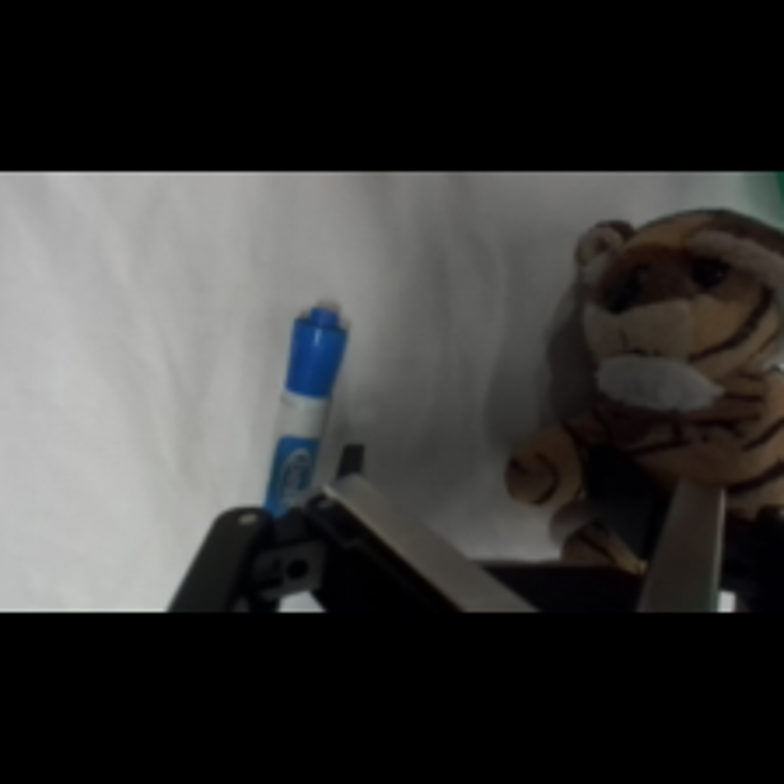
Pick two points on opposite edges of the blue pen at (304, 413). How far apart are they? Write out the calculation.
Physical span ≈ 1.4 cm
Endpoints: (283, 409), (324, 417)
Span in the image = √((324 - 283)² + (417 - 409)²) = 42 px
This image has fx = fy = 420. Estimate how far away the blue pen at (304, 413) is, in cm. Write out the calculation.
Distance = focal length × physical span / span in the image = 420 × 1.4 / 42 = 14.0 cm
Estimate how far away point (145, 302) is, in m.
0.145
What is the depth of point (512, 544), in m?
0.183
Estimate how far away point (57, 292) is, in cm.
14.2
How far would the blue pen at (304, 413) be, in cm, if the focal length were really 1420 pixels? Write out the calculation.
Distance = focal length × physical span / span in the image = 1420 × 1.4 / 42 = 47.3 cm
